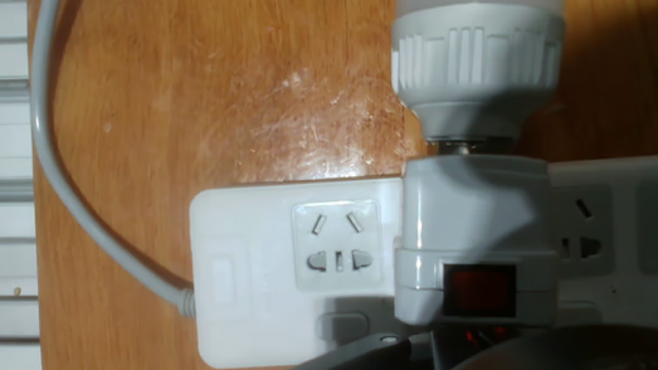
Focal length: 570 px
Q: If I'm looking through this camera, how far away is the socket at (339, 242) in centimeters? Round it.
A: 22cm
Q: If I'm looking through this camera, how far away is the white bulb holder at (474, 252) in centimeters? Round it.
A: 15cm
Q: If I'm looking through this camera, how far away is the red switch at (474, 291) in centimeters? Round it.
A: 15cm
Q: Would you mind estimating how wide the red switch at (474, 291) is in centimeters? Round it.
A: 2cm
